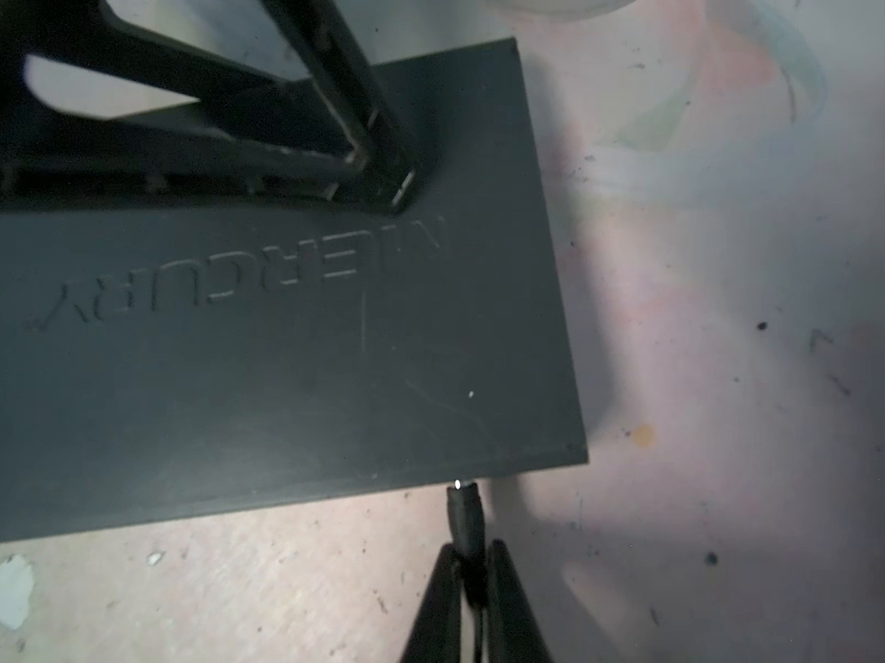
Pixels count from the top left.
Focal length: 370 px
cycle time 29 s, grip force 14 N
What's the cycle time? 29 s
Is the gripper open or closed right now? It looks closed, or nearly so, around a thin black piece.
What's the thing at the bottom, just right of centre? Black gripper jaws around a thin dark cable-like piece
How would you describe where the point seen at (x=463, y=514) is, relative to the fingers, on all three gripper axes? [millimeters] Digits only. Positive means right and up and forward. [0, 13, 2]
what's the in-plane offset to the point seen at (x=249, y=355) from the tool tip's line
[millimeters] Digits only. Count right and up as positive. [-53, 44]
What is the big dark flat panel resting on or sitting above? It's above a pale, paint-stained surface with specks on it.
